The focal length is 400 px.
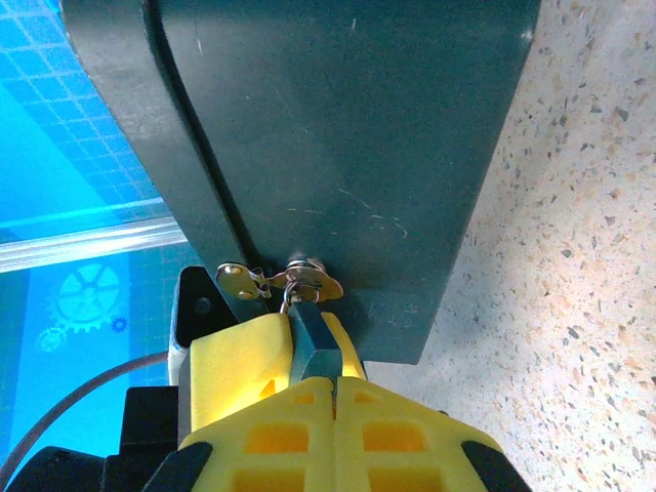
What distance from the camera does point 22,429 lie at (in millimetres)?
672

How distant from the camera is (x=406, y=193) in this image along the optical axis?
0.283ft

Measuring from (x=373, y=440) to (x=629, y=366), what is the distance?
84 millimetres

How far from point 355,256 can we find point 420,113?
46 mm

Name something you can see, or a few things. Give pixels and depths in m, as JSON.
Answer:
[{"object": "small brass lock", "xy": [311, 282], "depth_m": 0.114}, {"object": "key", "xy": [313, 342], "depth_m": 0.098}]

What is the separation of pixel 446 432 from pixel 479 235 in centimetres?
13.2

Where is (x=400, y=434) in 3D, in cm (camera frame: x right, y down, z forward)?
(1.3, 3.3, 7.1)

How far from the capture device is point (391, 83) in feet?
0.22

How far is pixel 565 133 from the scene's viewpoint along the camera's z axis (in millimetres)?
118

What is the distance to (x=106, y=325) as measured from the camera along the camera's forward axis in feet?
2.46

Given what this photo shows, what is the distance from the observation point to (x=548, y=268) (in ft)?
0.45

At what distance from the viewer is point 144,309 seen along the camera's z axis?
0.77 meters

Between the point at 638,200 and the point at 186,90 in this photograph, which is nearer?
the point at 186,90

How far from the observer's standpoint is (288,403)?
77mm

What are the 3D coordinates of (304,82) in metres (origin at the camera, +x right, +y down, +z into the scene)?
(-0.004, -0.028, 0.067)

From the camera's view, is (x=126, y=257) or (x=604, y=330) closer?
(x=604, y=330)

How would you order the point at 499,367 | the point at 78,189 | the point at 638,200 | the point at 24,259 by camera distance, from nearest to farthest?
the point at 638,200 → the point at 499,367 → the point at 78,189 → the point at 24,259

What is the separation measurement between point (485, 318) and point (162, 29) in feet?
0.58
